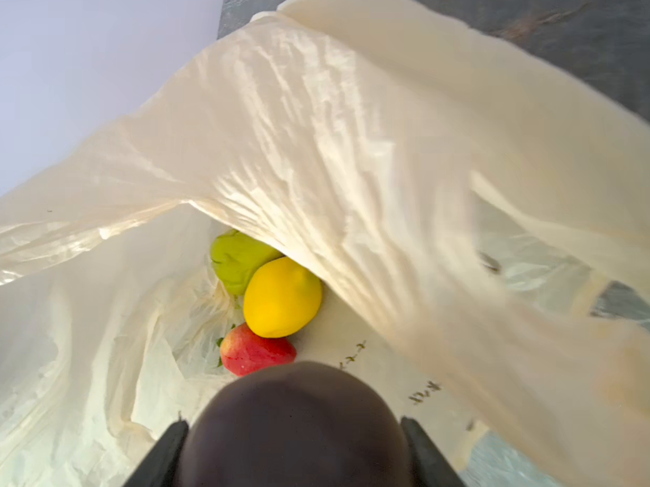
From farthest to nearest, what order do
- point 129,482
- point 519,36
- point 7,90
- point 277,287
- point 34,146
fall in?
point 34,146 → point 7,90 → point 277,287 → point 519,36 → point 129,482

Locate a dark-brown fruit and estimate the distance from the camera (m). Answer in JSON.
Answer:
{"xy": [294, 470], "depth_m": 0.065}

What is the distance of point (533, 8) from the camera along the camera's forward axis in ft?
0.656

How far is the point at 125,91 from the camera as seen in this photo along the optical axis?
490 millimetres

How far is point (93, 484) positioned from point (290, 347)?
18.4cm

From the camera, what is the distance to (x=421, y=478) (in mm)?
77

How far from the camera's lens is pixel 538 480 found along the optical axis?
0.206 metres

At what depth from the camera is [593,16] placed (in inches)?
7.15

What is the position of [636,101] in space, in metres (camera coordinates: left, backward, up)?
(-0.137, -0.172, 0.059)

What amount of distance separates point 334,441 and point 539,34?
219 millimetres

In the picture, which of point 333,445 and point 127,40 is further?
point 127,40

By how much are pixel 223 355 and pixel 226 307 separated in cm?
5.0

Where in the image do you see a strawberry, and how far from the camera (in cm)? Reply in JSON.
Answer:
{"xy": [255, 354], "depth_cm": 32.8}

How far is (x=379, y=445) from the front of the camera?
7.3cm

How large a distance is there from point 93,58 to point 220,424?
1.806 ft

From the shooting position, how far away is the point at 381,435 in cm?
7.5

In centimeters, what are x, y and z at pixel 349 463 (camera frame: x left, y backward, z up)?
(-0.4, -6.8, -3.9)

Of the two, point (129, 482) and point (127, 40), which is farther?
point (127, 40)

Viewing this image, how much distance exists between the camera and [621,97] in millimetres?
176

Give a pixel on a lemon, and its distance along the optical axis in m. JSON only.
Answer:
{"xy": [281, 295], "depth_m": 0.301}
